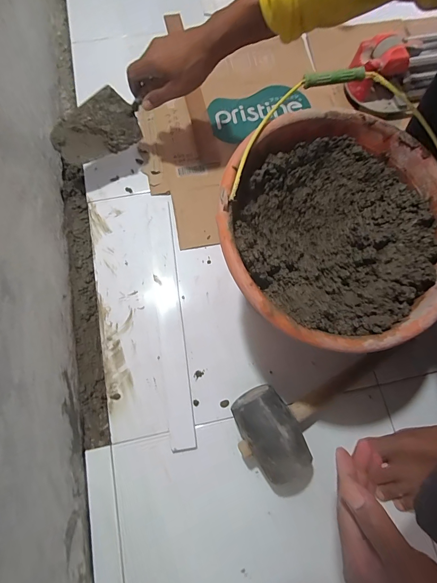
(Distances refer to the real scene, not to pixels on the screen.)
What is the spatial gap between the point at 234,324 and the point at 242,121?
409mm

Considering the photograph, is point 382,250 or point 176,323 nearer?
point 382,250

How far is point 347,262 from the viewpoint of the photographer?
0.407 metres

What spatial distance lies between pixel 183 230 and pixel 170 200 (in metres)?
0.061

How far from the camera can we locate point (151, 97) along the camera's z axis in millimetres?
496

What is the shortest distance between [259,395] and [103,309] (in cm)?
27.8

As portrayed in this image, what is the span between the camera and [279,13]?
0.381 metres

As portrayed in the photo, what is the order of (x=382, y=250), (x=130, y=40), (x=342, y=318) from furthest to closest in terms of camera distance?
(x=130, y=40) → (x=382, y=250) → (x=342, y=318)

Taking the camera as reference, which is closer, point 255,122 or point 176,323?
point 176,323

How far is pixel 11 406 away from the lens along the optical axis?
0.317 m

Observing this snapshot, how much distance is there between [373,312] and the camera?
33.6cm

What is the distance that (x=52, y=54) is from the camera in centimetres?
70.1

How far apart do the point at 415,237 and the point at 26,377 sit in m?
0.464

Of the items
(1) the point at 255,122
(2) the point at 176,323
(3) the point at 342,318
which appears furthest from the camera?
(1) the point at 255,122

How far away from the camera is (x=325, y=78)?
0.403 m

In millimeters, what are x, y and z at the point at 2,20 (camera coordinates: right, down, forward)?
(-328, -412, 495)

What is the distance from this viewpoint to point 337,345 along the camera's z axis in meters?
0.317

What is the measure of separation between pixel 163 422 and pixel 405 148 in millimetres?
483

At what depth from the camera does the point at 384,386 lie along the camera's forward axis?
498 millimetres

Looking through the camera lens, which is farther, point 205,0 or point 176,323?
point 205,0

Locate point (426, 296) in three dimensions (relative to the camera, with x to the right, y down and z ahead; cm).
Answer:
(22.7, 0.5, 35.4)

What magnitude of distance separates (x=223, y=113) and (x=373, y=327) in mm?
523

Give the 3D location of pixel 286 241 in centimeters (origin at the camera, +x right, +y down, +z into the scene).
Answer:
(9.2, -6.7, 43.7)
